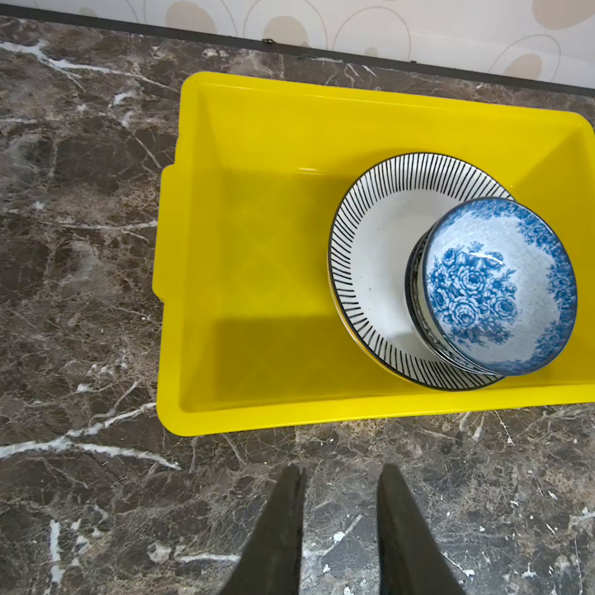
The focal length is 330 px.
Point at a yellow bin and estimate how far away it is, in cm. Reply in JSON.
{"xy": [265, 362], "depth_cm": 29.7}
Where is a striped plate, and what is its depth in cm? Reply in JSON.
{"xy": [410, 189], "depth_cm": 32.1}
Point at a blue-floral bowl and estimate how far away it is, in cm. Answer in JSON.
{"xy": [490, 273], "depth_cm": 27.4}
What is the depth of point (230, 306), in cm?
30.4
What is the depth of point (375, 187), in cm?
30.2
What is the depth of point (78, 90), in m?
0.338
